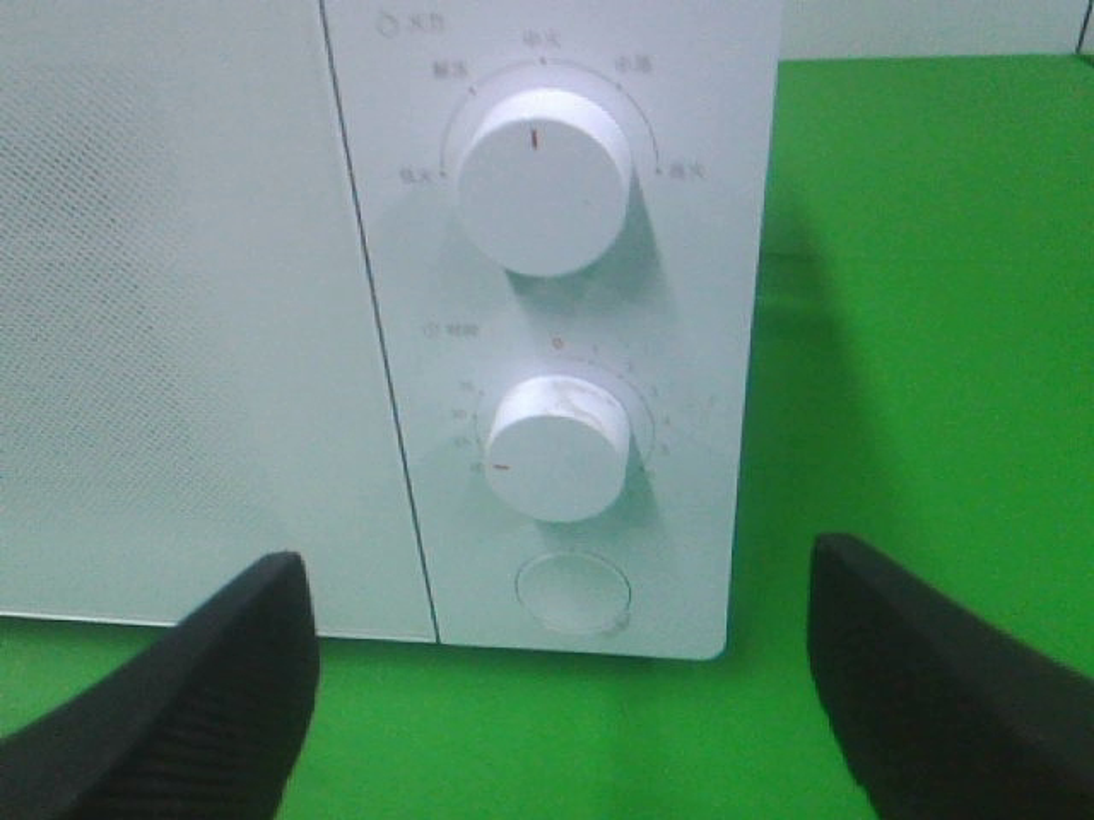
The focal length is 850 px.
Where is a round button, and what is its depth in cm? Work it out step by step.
Position in the image: (573, 591)
Opposite edges: (517, 593), (629, 593)
Apparent size = 629 − 517 = 112 px
True size ≈ 3.5 cm
Depth = focal length × true size / apparent size = 850 × 3.5 / 112 = 26.6 cm
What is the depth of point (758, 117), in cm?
17.9
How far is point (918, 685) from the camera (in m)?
0.093
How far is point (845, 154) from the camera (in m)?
0.670
